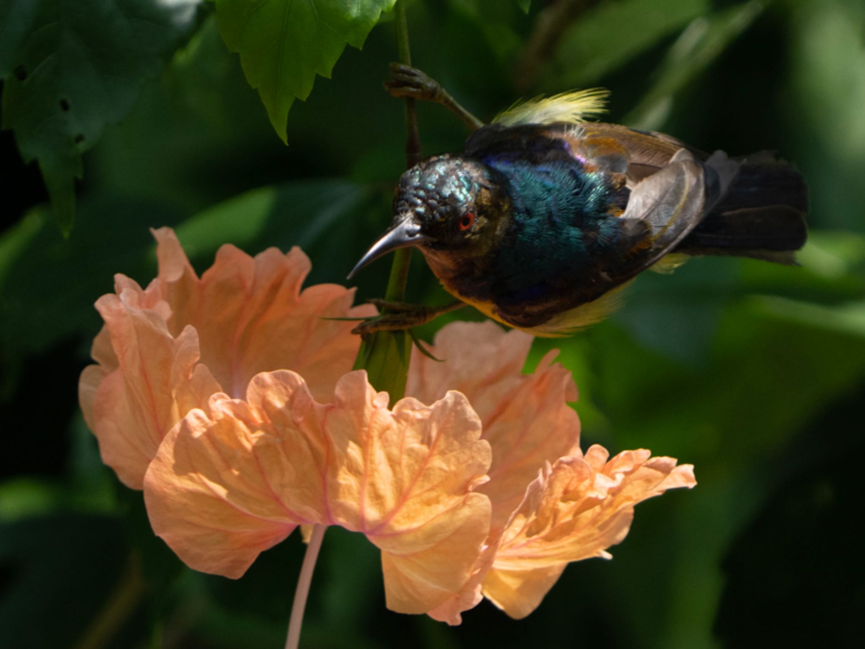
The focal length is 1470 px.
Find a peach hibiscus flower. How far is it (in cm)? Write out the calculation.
Pixel: (340, 445)
Endpoints: (93, 355), (629, 524)
Span in pixels = sqrt((629 - 93)**2 + (524 - 355)**2) = 562 px
Real span ~ 11.3 cm
Distance from the camera = focal length * real span / span in pixels = 1470 * 11.3 / 562 = 29.6 cm
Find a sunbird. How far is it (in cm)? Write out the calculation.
Pixel: (574, 209)
Endpoints: (394, 220), (806, 203)
Span in pixels = sqrt((806 - 394)**2 + (220 - 203)**2) = 412 px
Real span ~ 10.2 cm
Distance from the camera = focal length * real span / span in pixels = 1470 * 10.2 / 412 = 36.4 cm
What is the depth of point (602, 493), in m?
0.29
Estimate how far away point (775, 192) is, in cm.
38.8
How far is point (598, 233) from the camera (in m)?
0.36
